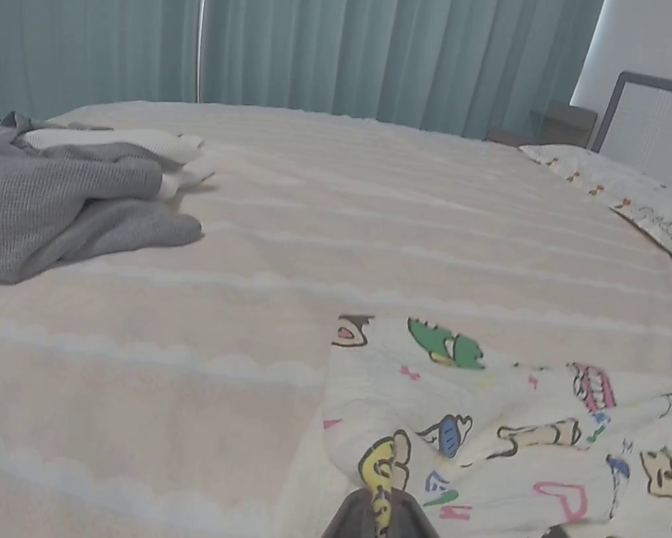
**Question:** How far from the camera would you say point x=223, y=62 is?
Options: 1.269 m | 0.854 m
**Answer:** 1.269 m

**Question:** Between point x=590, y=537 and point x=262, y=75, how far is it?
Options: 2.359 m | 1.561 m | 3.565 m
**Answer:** 1.561 m

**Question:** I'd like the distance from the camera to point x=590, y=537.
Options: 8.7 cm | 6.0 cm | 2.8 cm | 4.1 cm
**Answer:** 8.7 cm

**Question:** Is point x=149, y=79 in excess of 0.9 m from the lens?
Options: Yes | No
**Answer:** Yes

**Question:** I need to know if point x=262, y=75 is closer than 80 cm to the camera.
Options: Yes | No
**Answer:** No

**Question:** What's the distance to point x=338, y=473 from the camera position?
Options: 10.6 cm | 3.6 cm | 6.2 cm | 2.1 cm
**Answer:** 10.6 cm

